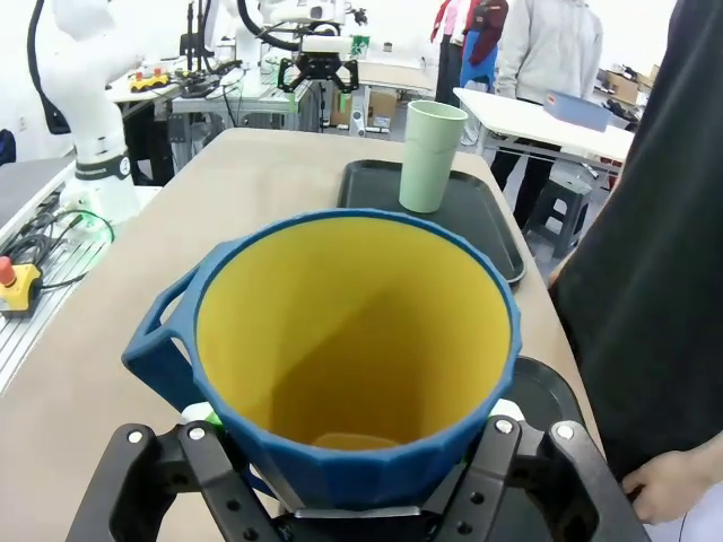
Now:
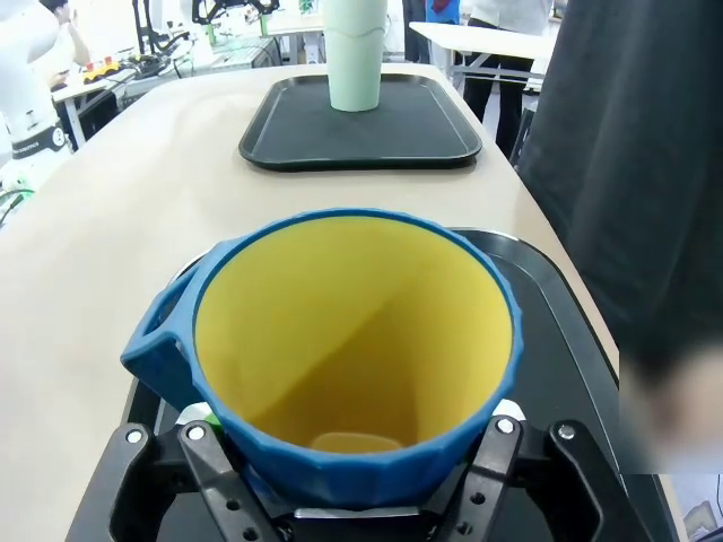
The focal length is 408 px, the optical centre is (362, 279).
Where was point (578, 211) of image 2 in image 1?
[593, 346]
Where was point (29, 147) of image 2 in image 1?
[96, 172]
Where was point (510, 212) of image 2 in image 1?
[542, 338]
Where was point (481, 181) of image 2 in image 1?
[523, 305]
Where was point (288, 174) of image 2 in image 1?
hidden
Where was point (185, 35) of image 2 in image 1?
[238, 63]
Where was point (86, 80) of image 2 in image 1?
[133, 89]
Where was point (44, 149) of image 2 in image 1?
[110, 176]
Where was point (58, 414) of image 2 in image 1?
hidden
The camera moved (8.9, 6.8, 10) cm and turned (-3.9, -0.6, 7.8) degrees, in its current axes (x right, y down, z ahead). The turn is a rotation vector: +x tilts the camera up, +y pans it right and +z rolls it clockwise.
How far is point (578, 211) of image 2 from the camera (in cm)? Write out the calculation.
Match in image 1: (593, 346)
Lens distortion: too large to triangulate
Estimated depth ≈ 30.4 cm
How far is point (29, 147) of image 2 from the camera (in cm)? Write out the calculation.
Match in image 1: (96, 172)
Lens distortion: too large to triangulate
Estimated depth ≈ 56.3 cm
